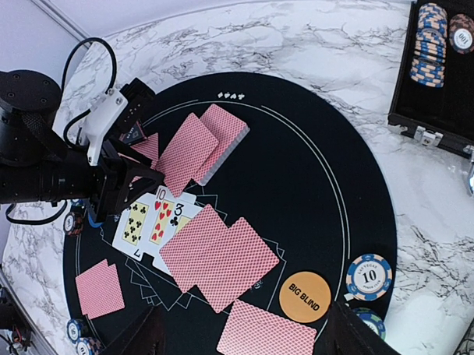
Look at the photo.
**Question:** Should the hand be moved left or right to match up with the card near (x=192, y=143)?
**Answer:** left

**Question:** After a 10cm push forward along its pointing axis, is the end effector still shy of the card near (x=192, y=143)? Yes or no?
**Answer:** yes

